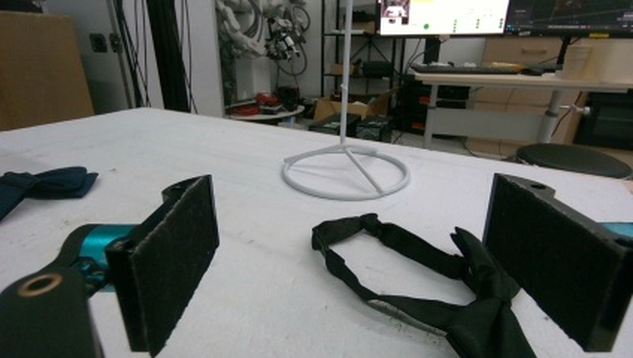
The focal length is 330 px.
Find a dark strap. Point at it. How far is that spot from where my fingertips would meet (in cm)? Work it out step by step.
Where the fingertips would meet: pixel (342, 203), depth ~ 11.2 cm
Dark strap: pixel (479, 325), depth ~ 14.3 cm
Forward = object depth - fingertip depth = 14.3 - 11.2 = 3.1 cm
Right of the fingertips ~ 6.4 cm
Down from the fingertips ~ 5.7 cm
Distance = sqrt(forward**2 + right**2 + down**2) = sqrt(3.1**2 + 6.4**2 + 5.7**2) = 9.1 cm
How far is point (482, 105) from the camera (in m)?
2.348
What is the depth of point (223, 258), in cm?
21.6
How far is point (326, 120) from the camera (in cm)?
185.0
